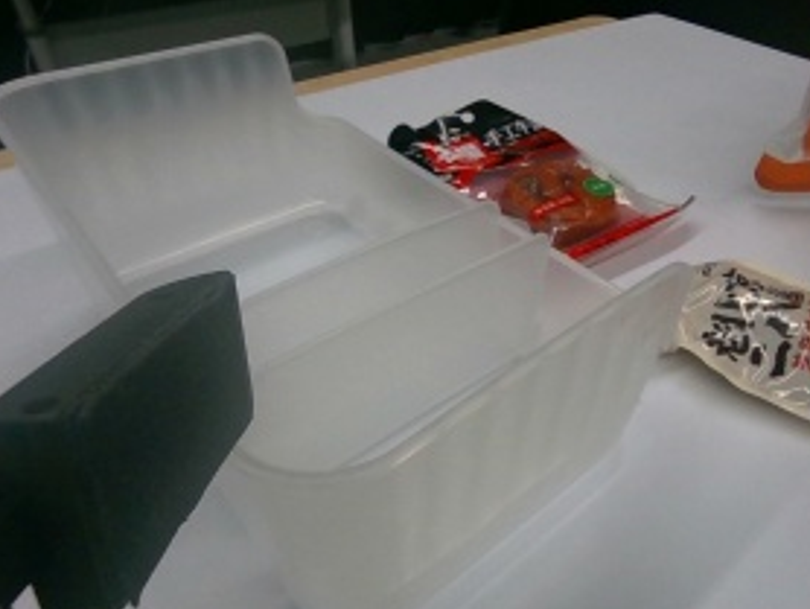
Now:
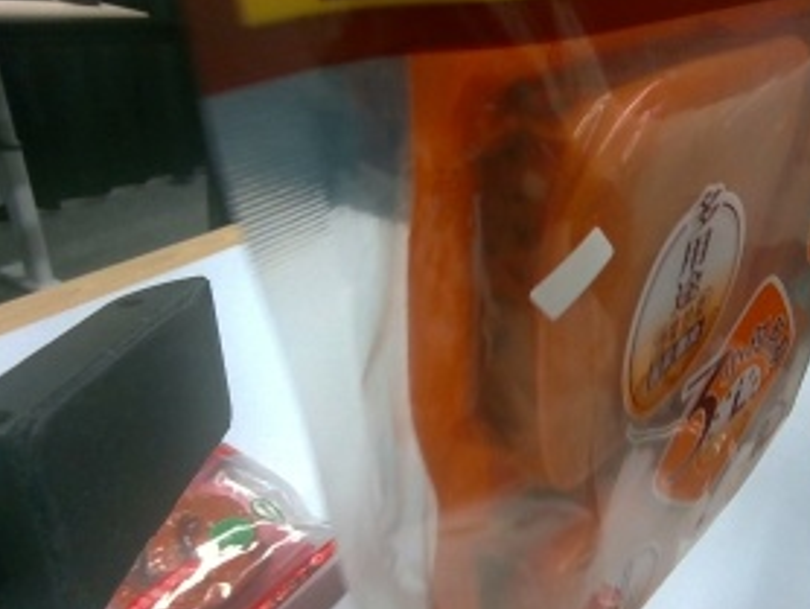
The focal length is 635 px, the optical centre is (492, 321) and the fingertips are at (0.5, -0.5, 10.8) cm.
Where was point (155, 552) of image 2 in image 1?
[549, 185]
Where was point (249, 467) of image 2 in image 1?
[592, 160]
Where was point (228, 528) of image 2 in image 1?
[595, 184]
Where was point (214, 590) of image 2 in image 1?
[590, 213]
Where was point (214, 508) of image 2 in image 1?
[581, 172]
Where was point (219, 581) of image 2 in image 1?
[593, 210]
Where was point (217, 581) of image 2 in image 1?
[592, 209]
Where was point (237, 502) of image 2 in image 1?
[594, 174]
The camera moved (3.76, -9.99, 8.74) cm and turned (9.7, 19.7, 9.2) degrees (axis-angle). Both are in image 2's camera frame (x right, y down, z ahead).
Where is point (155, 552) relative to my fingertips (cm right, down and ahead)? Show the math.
In image 1: (549, 185)
Lens distortion: small
Corrected for the turn = (549, 185) rotated by (-9.7, -19.7, -9.2) degrees = (314, 303)
Parallax in y = 303 - 552 = -249 px
Pixels from centre = 303 - 321 = -18 px
Depth = (focal length × move down - pixels from centre × move ahead) / parallax = (635 × (-9.99) - (-18) × 8.74) / (-249) = (-6343.65 - (-157.32)) / (-249) = -6186.33 / (-249) = 24.8 cm
Right of the camera ≈ -13.3 cm
Down from the camera ≈ 9.1 cm
From the fingertips = (right, down, depth) - fingertips = (-13.3, 9.1, 24.8) - (0.5, -0.5, 10.8) = (-13.8, 9.6, 14.0) cm
Is that point where the fingertips would close? no
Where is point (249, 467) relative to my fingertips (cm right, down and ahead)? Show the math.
In image 1: (592, 160)
Lens distortion: small
Corrected for the turn = (592, 160) rotated by (-9.7, -19.7, -9.2) degrees = (354, 274)
Parallax in y = 274 - 467 = -193 px
Pixels from centre = 274 - 321 = -47 px
Depth = (focal length × move down - pixels from centre × move ahead) / parallax = (635 × (-9.99) - (-47) × 8.74) / (-193) = (-6343.65 - (-410.78)) / (-193) = -5932.87 / (-193) = 30.7 cm
Right of the camera = (x - centre x) × depth / focal length = (249 - 492) × 30.7 / 635 = -11.7 cm
Down from the camera = (y - centre y) × depth / focal length = (467 - 321) × 30.7 / 635 = 7.1 cm
From the fingertips = (right, down, depth) - fingertips = (-11.7, 7.1, 30.7) - (0.5, -0.5, 10.8) = (-12.2, 7.6, 19.9) cm
Is that point where the fingertips would close? no
